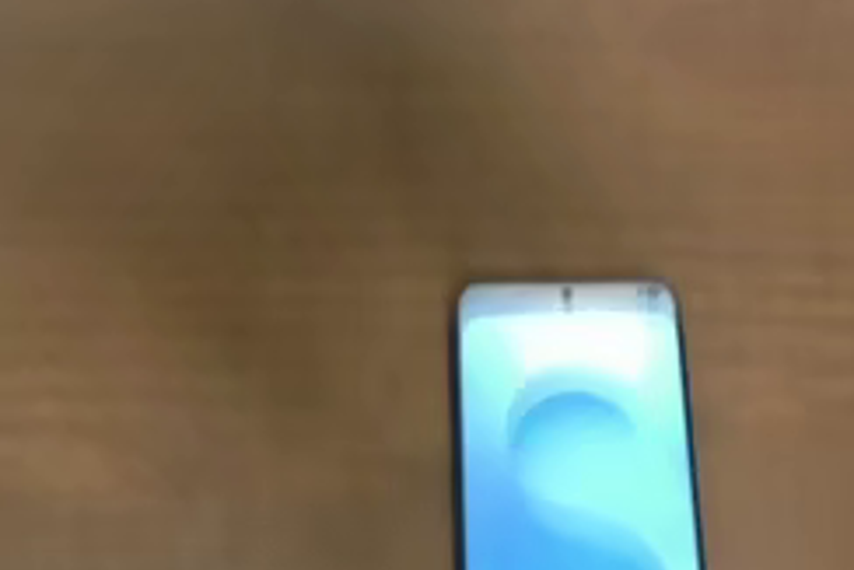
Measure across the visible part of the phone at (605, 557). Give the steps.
Real span: about 7.4 cm
Opposite edges: (460, 564), (702, 554)
Apparent span = sqrt((702 - 460)^2 + (564 - 554)^2) = 242 px
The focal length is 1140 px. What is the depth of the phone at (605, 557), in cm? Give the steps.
Depth = focal length * real span / apparent span = 1140 * 7.4 / 242 = 34.9 cm
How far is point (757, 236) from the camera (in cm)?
39.7
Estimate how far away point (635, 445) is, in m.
0.357
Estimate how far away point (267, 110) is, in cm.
39.5
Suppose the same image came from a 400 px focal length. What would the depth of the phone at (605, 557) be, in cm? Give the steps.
Depth = focal length * real span / apparent span = 400 * 7.4 / 242 = 12.2 cm
